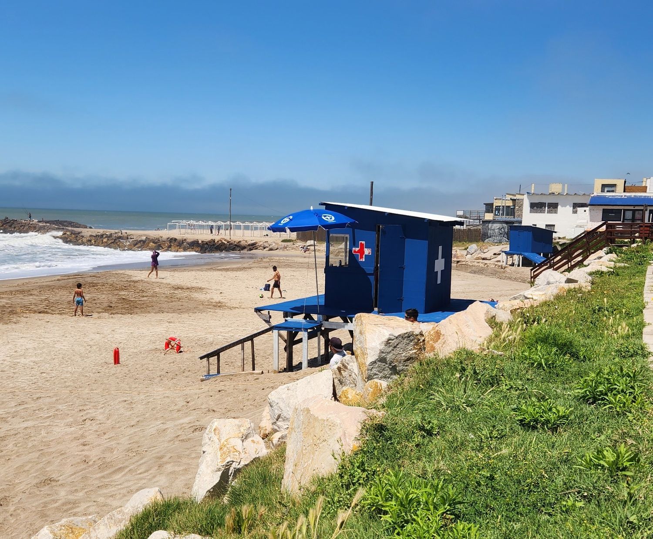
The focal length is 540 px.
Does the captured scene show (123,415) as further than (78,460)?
Yes

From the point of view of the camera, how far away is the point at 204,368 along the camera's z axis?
15.4m

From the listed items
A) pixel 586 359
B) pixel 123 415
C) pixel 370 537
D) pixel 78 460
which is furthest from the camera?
pixel 123 415

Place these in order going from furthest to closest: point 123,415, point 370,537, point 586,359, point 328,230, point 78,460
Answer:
point 328,230
point 123,415
point 78,460
point 586,359
point 370,537

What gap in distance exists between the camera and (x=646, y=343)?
291 inches

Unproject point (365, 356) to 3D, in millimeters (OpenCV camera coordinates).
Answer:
(537, 1211, 7551)

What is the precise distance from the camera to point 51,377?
14.5 m

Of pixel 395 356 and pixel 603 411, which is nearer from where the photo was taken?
pixel 603 411

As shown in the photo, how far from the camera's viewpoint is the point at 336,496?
447 cm

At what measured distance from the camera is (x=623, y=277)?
1469 centimetres

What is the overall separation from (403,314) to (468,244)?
45.5m

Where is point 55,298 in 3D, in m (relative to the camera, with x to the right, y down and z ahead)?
(-13.84, 1.50, 27.61)

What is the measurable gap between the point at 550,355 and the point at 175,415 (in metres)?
7.69

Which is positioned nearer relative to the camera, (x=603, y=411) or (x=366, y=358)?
(x=603, y=411)

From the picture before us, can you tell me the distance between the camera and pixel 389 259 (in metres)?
14.5

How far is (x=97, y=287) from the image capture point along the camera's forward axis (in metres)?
31.8

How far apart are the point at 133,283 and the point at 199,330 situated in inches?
608

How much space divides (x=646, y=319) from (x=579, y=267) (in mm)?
15167

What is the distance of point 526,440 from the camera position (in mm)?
4824

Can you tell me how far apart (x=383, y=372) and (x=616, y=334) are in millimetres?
3551

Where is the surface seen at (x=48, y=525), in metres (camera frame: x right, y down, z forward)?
(-3.24, 2.99, 6.32)

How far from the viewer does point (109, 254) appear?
2427 inches

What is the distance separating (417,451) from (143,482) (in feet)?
17.6
